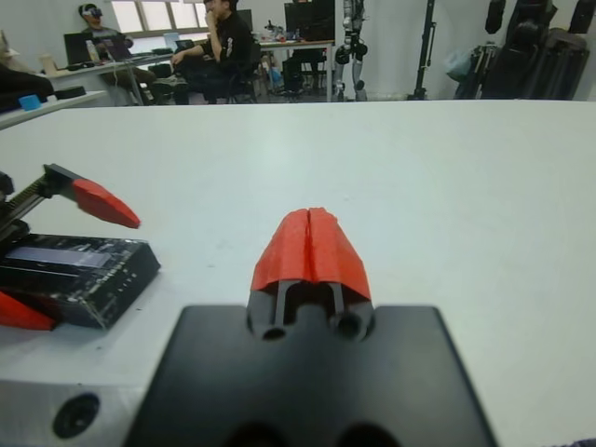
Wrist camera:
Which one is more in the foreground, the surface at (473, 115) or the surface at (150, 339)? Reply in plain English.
The closer one is the surface at (150, 339).
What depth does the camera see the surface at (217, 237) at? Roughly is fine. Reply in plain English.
232 mm.
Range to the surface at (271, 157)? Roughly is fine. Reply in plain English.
Roughly 380 mm.
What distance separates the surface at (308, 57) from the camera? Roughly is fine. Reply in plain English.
The surface at (308, 57) sits about 3050 mm away.
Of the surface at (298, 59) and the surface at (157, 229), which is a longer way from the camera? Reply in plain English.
The surface at (298, 59).
